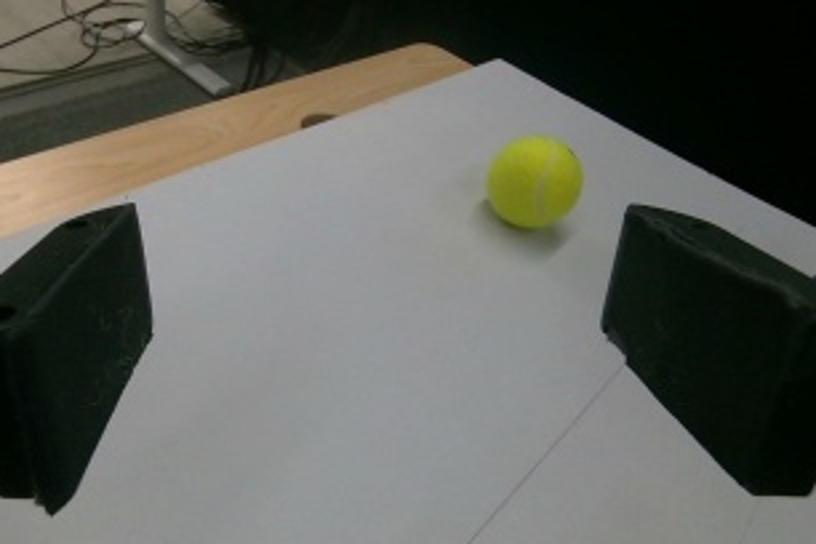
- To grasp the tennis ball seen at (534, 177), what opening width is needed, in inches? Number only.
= 2.5
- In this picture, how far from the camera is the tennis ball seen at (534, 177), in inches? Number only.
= 15.5
